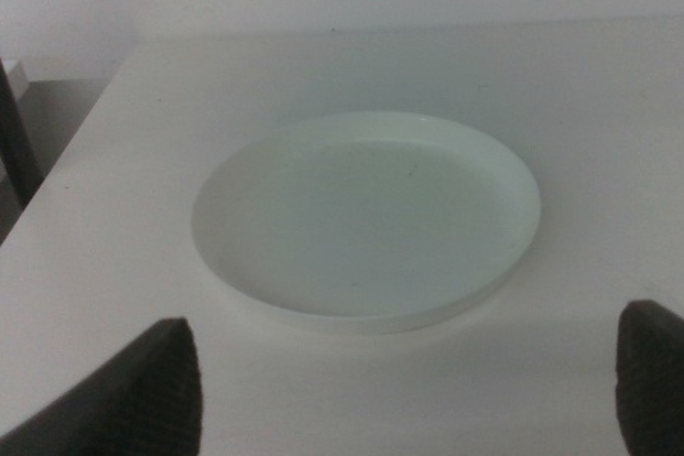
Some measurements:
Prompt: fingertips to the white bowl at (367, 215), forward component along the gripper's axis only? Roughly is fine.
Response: 10 inches

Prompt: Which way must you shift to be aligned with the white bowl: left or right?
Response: left

